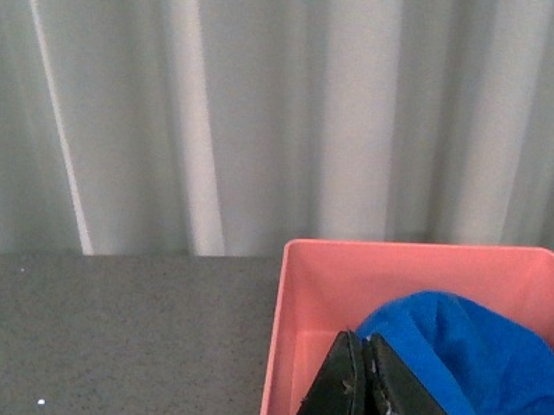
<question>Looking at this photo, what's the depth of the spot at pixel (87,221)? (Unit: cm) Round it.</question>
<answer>66 cm.</answer>
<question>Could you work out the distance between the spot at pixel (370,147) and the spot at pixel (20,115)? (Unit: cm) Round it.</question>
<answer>Straight line: 40 cm.</answer>
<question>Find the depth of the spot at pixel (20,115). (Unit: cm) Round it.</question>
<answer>Maybe 65 cm.</answer>
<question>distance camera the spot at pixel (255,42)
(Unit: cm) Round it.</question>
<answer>Maybe 57 cm.</answer>
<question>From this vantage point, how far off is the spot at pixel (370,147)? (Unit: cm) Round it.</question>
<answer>Its depth is about 60 cm.</answer>
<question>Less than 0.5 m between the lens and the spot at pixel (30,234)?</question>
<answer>No.</answer>
